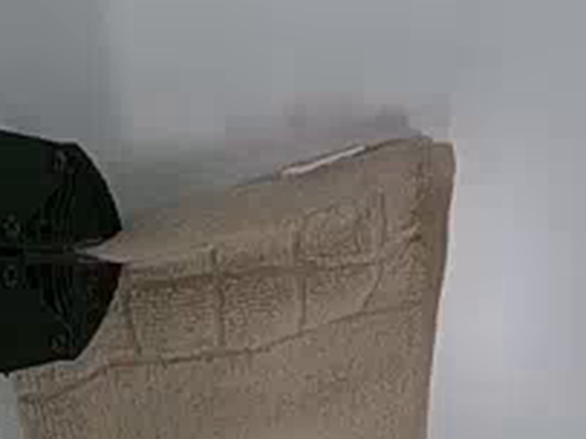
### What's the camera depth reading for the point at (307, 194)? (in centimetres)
22.7

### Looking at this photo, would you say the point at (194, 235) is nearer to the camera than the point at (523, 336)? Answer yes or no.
yes

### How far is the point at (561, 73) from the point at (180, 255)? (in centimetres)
17.3

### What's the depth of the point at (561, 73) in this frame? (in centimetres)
25.9

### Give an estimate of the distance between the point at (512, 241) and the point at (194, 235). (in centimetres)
15.2

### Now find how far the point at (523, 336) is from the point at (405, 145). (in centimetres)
13.9

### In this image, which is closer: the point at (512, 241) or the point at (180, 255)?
point at (180, 255)

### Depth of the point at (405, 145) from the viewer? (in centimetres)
23.7

